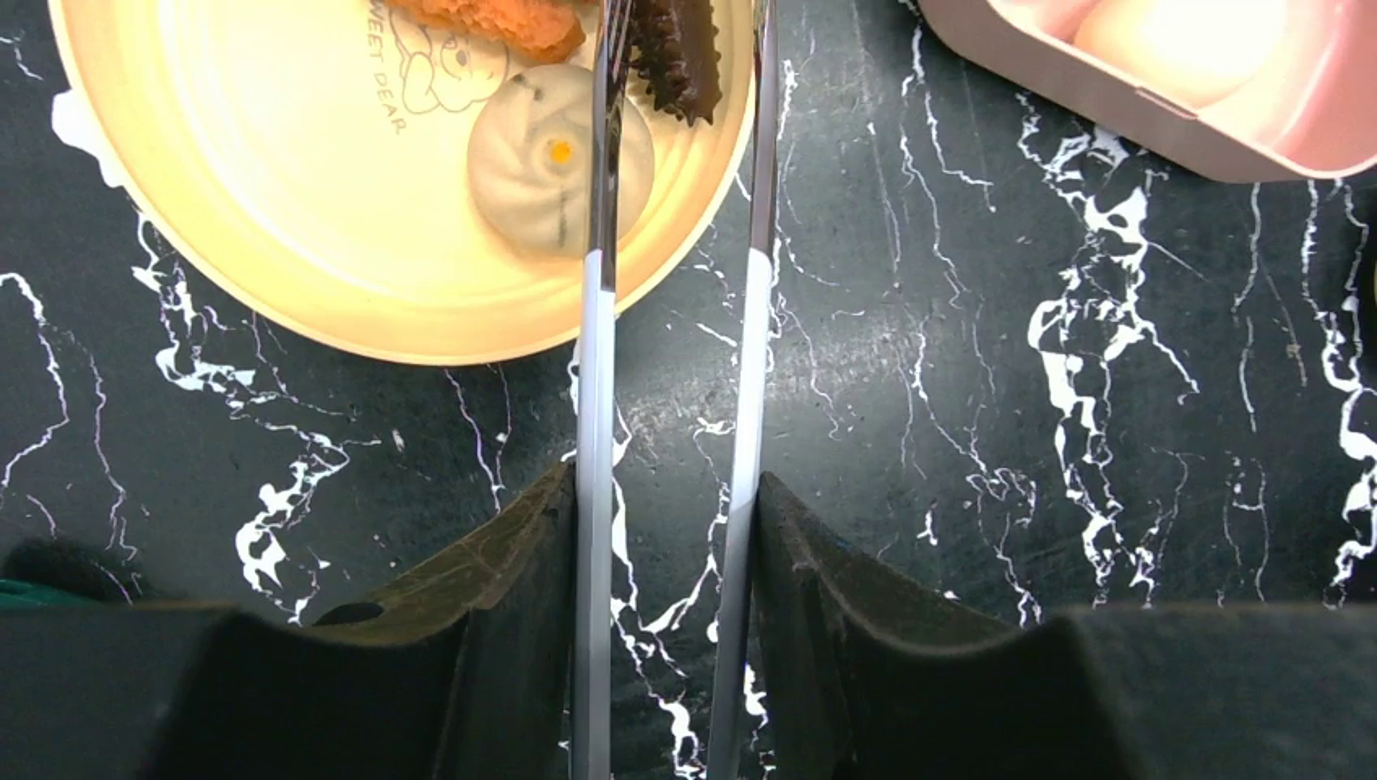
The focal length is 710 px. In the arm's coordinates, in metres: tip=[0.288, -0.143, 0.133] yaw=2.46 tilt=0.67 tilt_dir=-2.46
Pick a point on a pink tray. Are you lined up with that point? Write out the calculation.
Pink tray: pixel (1288, 129)
Spot straight below the gripper: (616, 375)
Gap right in the picture ≈ 0.266 m
Gap up in the picture ≈ 0.094 m
Picture right, in the arm's axes = (cos(yaw), sin(yaw)) = (cos(2.46), sin(2.46)) = (-0.777, 0.630)
Picture up, in the arm's axes = (-sin(yaw), cos(yaw)) = (-0.630, -0.777)
Move = gap right × picture right + gap up × picture up = 0.266 × (-0.777, 0.630) + 0.094 × (-0.630, -0.777) = (-0.266, 0.095) m
Goal = tip + move = (0.288, -0.143) + (-0.266, 0.095) = (0.022, -0.048) m
Distance to move = √((-0.266)² + 0.095²) = 0.282 m
Lined up (within 0.02 m)? 0.282 ≥ 0.02, so no
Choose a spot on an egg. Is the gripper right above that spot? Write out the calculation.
Egg: pixel (1192, 44)
Spot straight below the gripper: (616, 375)
Gap right in the picture ≈ 0.180 m
Gap up in the picture ≈ 0.111 m
Picture right, in the arm's axes = (cos(yaw), sin(yaw)) = (cos(2.46), sin(2.46)) = (-0.777, 0.630)
Picture up, in the arm's axes = (-sin(yaw), cos(yaw)) = (-0.630, -0.777)
Move = gap right × picture right + gap up × picture up = 0.180 × (-0.777, 0.630) + 0.111 × (-0.630, -0.777) = (-0.210, 0.027) m
Goal = tip + move = (0.288, -0.143) + (-0.210, 0.027) = (0.078, -0.116) m
Distance to move = √((-0.210)² + 0.027²) = 0.212 m
Lined up (within 0.02 m)? 0.212 ≥ 0.02, so no
